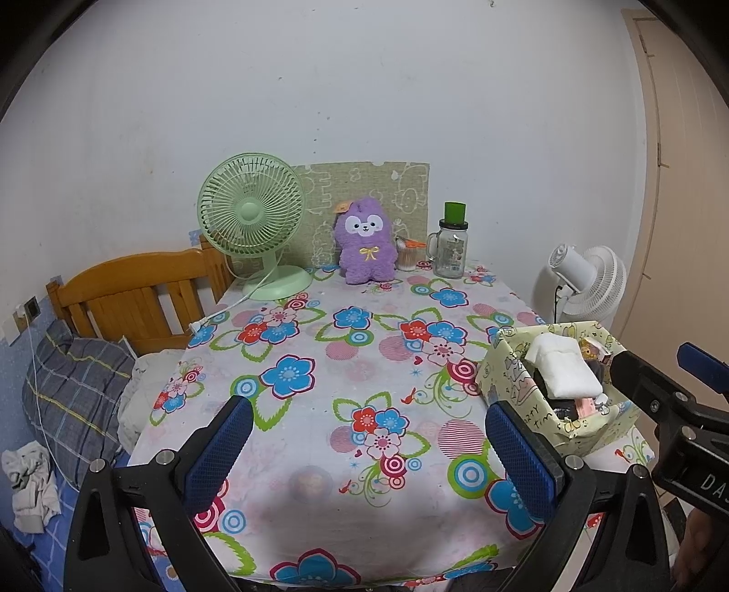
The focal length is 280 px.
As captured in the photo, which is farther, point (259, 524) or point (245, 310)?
point (245, 310)

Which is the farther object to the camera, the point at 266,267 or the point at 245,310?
the point at 266,267

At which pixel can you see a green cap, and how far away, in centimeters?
[455,213], 61.0 centimeters

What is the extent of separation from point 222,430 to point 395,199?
2.404 ft

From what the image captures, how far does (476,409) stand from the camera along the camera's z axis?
1.089 ft

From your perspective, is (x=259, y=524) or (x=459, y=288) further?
(x=459, y=288)

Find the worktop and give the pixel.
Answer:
(319, 346)

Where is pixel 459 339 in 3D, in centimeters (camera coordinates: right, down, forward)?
(15.8, 3.5, 46.5)

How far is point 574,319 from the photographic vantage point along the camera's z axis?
728 millimetres

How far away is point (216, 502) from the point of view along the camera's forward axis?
0.219 meters

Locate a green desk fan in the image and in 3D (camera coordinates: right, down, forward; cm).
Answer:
(251, 223), at (-21.9, -17.8, 47.5)

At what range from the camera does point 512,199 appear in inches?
28.67

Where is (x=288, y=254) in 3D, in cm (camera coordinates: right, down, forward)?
(-22.1, -17.8, 75.0)

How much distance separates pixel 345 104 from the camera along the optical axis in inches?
21.92

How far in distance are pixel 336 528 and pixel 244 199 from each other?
1.715 feet

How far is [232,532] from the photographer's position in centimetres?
19.2

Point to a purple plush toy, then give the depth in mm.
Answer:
[365,242], 637 mm

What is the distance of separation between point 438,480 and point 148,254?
0.904 m

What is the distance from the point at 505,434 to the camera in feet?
0.289

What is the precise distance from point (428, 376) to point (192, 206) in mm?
741

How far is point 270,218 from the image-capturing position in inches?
19.20
